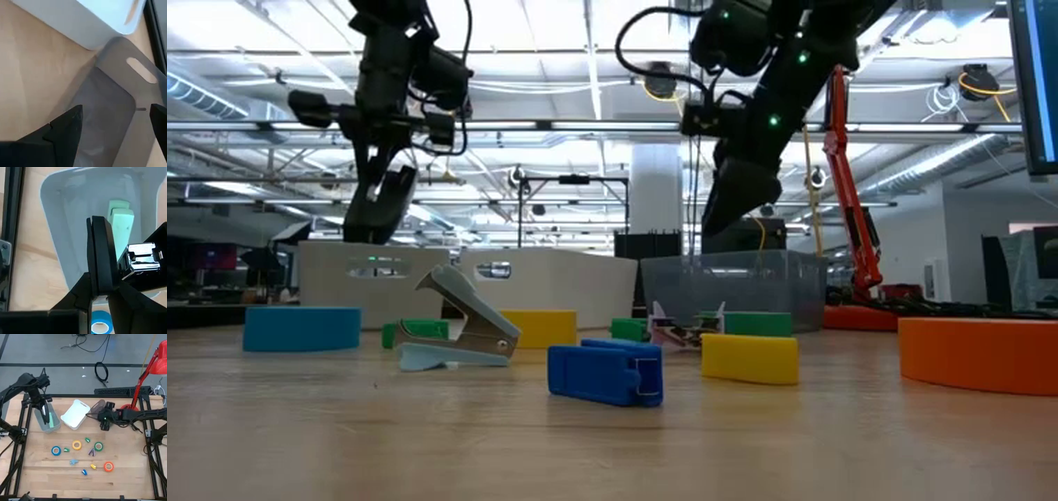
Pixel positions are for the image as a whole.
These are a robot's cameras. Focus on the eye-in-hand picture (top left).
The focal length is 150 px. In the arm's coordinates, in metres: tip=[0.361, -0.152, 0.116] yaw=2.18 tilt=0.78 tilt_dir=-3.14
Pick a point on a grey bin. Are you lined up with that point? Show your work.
Grey bin: at (110, 106)
Spot straight below the gripper: (67, 116)
Offset right in the image ≈ 0.070 m
Offset up in the image ≈ 0.017 m
Image right, in the arm's axes = (cos(yaw), sin(yaw)) = (cos(2.18), sin(2.18)) = (-0.572, 0.820)
Image up, in the arm's axes = (-sin(yaw), cos(yaw)) = (-0.820, -0.572)
Move = offset right × image right + offset up × image up = 0.070 × (-0.572, 0.820) + 0.017 × (-0.820, -0.572) = (-0.054, 0.048) m
New position = tip + move = (0.361, -0.152) + (-0.054, 0.048) = (0.307, -0.104) m
Distance to move = √((-0.054)² + 0.048²) = 0.072 m
Lined up (within 0.02 m)? 0.072 ≥ 0.02, so no
